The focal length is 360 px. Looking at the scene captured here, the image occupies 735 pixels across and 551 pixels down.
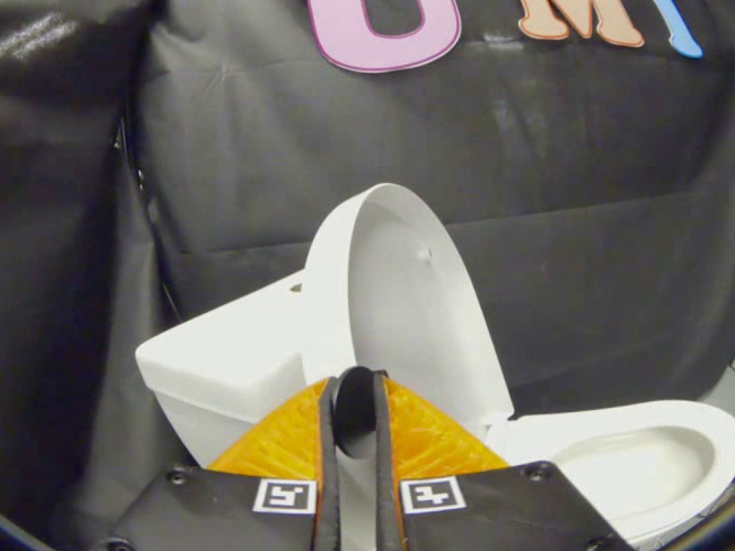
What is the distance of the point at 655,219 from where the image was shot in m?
0.579

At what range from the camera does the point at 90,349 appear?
0.327m

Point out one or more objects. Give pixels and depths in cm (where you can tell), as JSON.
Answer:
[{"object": "toilet lid", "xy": [390, 301]}, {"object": "open bowl", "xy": [644, 466]}, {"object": "black cloth wall", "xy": [554, 162], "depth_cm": 55.1}, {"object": "white tank", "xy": [223, 360]}]

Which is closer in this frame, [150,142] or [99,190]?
[99,190]

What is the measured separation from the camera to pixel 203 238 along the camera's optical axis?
0.566m

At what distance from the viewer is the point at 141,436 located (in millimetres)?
324

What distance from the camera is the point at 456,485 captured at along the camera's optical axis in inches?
2.75

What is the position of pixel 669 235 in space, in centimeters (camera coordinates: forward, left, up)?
(58.5, -66.7, 7.9)

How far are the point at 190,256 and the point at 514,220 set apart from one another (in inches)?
22.57

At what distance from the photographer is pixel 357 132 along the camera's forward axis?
54.8 centimetres

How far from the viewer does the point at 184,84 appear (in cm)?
49.3

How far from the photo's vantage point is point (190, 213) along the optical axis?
553mm

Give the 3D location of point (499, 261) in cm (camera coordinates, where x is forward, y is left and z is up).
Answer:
(61.5, -23.6, 2.5)

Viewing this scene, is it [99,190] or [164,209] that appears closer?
[99,190]

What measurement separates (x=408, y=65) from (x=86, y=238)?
57.4 centimetres

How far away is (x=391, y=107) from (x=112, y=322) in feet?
1.840

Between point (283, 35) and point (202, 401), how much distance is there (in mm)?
644

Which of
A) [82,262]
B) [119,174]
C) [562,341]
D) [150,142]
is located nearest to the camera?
[82,262]
